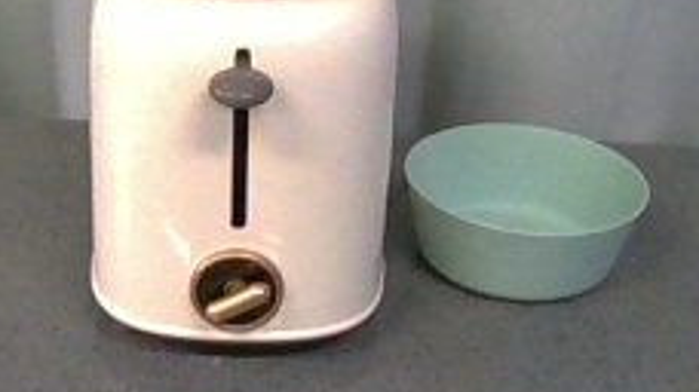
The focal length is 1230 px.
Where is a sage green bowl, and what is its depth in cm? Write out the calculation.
Location: (538, 243)
Edges: (412, 211), (642, 211)
Size in the image = 642 - 412 = 230 px
Real size ≈ 11.6 cm
Distance from the camera = focal length · real size / size in the image = 1230 · 11.6 / 230 = 62.0 cm
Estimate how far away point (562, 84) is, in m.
0.740
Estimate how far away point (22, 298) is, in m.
0.598
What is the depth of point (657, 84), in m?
0.747
